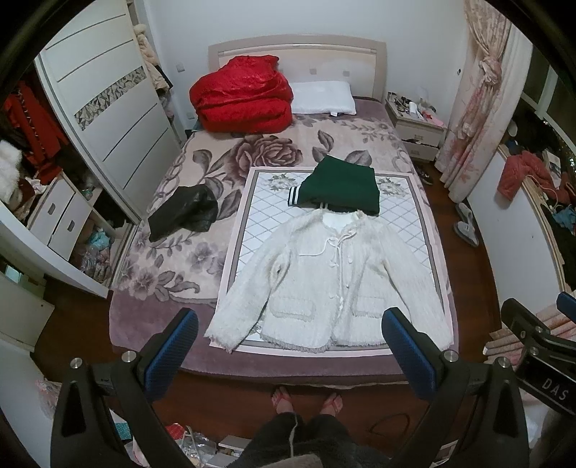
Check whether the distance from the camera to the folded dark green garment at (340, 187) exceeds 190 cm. no
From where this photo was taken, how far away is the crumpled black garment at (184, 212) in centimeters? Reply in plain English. 86.0 cm, roughly.
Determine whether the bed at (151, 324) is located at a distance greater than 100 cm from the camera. no
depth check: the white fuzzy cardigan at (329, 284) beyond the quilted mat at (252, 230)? no
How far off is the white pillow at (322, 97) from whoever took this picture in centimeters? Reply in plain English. It's 130.0 cm away.
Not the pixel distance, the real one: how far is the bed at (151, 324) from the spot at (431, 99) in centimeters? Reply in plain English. It comes to 245.2 cm.
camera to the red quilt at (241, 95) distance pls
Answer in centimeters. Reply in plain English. The depth is 102.9 cm.
